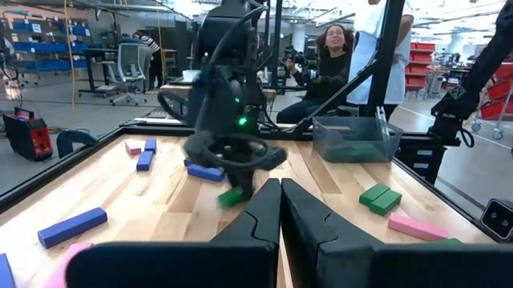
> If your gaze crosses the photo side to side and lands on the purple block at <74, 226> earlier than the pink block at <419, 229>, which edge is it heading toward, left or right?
Right
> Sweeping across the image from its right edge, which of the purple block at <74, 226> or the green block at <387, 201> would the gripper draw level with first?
The green block
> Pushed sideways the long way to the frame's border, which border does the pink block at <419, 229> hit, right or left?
Left
